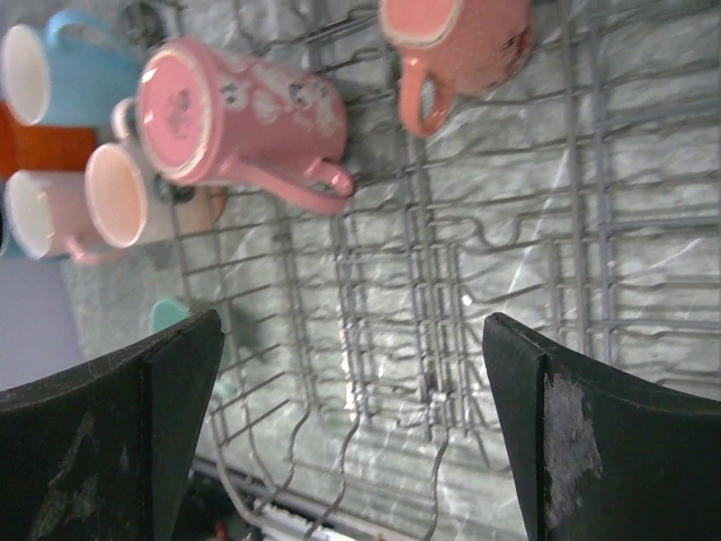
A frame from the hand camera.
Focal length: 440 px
What translation, in inches, carries the fingertip point onto the salmon-pink cup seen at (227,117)? Express it along the camera axes: x right, y down, z forward.
-3.0, -4.0, 3.9
What is the camera-relative position of the teal mug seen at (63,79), in inches, with the axes x right, y down, z forward?
-10.5, -6.5, 15.1
